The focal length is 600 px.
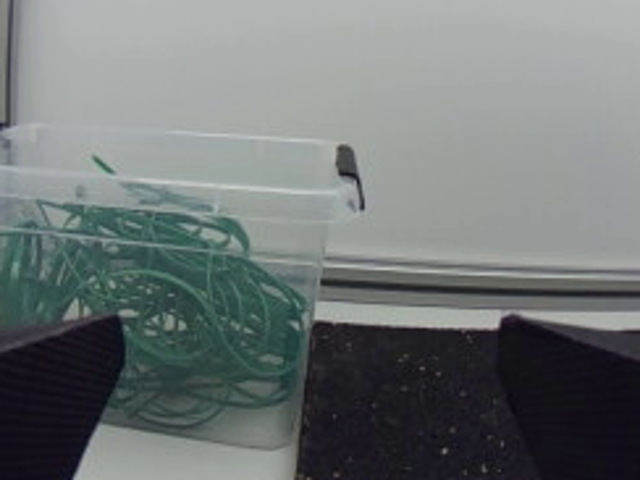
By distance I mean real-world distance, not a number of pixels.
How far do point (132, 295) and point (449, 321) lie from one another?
0.346 m

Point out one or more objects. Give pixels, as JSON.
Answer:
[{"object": "transparent bin", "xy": [19, 174]}]

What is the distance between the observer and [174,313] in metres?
0.332

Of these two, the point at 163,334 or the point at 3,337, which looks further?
the point at 163,334

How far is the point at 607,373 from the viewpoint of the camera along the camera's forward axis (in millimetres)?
69

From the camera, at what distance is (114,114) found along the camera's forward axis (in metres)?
0.615

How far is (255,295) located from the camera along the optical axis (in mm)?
325

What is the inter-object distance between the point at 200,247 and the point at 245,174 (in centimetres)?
17.7

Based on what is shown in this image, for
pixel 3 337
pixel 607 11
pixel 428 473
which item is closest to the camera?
pixel 3 337

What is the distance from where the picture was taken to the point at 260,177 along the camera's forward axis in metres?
0.480

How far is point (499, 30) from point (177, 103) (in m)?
0.353

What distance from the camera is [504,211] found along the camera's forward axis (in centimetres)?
63.6

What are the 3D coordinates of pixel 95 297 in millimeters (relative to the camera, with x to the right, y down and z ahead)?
(-131, 36, 331)

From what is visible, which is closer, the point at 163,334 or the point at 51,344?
the point at 51,344

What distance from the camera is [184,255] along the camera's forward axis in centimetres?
31.5

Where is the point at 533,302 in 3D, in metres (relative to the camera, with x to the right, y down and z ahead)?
(0.231, 0.072, 0.616)

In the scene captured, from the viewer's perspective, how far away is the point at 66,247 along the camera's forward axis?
1.050ft

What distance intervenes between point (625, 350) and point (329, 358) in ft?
1.346
